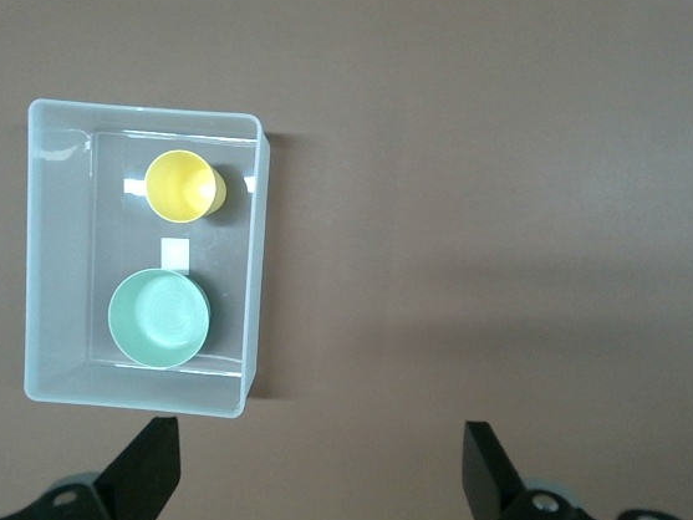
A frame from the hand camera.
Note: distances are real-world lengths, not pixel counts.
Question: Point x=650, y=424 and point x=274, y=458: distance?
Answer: 48.4 cm

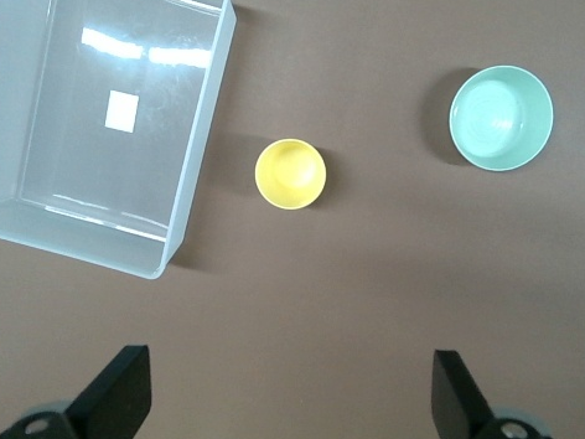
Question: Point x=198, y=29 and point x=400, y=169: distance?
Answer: 30.0 cm

